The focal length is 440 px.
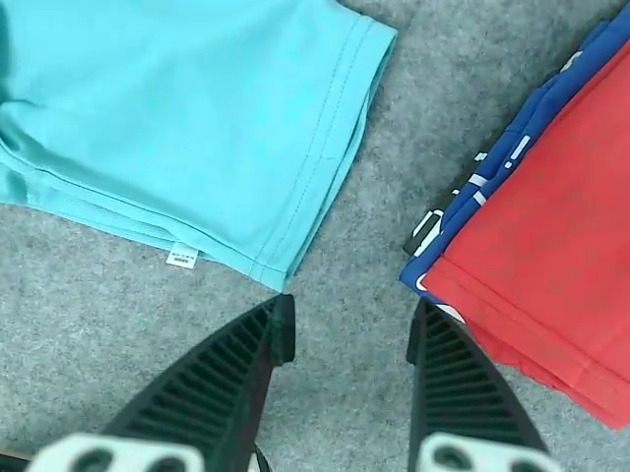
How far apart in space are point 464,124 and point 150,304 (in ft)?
0.654

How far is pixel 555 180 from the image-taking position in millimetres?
205

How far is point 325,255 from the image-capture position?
0.823 ft

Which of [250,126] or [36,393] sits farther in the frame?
[36,393]

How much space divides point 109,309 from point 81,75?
12.4 cm

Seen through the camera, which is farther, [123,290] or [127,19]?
[123,290]

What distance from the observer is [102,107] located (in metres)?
0.224

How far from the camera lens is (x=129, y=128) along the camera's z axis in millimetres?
227

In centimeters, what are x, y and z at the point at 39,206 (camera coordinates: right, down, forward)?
(-14.6, -1.5, 22.8)

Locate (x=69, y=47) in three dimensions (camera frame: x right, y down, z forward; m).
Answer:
(-0.124, -0.092, 0.216)

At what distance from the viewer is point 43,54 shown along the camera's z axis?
8.51 inches

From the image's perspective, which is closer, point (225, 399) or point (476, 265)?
point (225, 399)

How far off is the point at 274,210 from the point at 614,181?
0.165 meters

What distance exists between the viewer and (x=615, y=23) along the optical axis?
0.198m

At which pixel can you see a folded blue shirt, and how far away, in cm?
[511, 167], 21.5 cm

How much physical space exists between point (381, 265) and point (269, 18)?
0.142 metres

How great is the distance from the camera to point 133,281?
0.246 metres

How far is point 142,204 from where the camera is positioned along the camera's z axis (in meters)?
0.232
